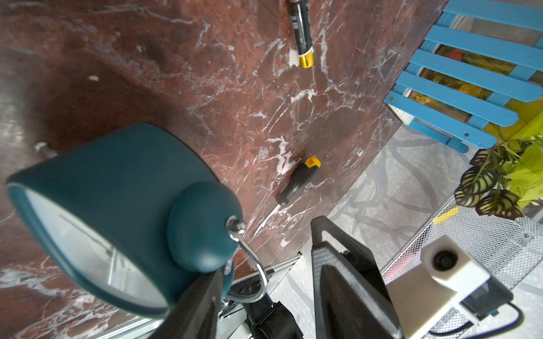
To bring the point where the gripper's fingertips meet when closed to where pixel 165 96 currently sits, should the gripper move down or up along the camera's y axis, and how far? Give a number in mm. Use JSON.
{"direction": "up", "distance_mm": 92}

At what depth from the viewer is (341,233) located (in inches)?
7.65

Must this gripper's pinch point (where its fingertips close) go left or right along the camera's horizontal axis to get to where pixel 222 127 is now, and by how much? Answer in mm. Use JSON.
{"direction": "left", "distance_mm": 40}

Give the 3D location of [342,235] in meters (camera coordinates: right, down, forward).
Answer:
(0.074, 0.064, 0.195)

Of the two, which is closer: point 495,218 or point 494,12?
point 494,12

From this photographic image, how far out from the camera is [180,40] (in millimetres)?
107

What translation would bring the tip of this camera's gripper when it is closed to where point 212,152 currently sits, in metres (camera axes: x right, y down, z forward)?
(-0.051, -0.064, 0.072)

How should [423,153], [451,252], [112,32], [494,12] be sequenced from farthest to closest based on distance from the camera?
[423,153]
[494,12]
[451,252]
[112,32]

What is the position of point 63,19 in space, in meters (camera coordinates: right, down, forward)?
(-0.084, -0.057, 0.078)

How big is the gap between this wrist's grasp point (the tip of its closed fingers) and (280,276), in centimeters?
71.0

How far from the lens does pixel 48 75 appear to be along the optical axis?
0.083m

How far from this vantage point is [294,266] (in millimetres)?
758

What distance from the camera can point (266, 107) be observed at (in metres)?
0.180

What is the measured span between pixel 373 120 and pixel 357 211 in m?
0.384

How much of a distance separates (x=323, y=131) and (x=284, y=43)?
15.4 centimetres

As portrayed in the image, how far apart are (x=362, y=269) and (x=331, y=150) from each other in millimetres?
196

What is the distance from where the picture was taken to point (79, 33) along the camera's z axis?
3.24 inches

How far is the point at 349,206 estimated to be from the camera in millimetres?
701

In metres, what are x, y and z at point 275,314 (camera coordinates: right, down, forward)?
(0.011, 0.307, 0.428)

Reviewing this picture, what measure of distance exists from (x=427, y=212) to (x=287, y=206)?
0.519 m

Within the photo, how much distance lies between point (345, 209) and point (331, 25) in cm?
63.4

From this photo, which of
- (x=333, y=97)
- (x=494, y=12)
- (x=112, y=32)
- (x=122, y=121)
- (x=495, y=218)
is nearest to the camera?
(x=112, y=32)

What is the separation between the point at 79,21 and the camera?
0.080m

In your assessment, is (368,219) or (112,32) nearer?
(112,32)

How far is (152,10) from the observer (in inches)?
3.67

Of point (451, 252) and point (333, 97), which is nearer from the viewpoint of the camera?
point (451, 252)

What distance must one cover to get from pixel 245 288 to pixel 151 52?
1.514 ft
